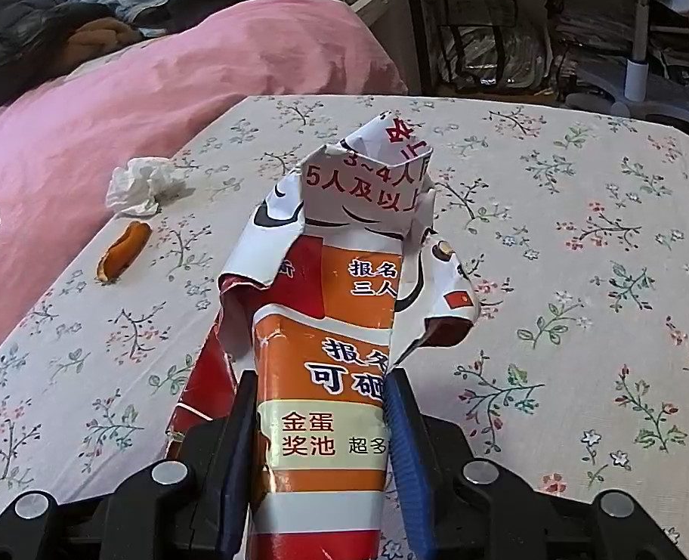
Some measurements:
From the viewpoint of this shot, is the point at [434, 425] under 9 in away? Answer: yes
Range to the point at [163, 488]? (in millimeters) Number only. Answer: 71
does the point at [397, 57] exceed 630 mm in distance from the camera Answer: yes
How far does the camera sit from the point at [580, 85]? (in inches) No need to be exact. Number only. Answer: 46
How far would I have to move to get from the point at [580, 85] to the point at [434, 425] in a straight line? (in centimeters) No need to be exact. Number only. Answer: 140
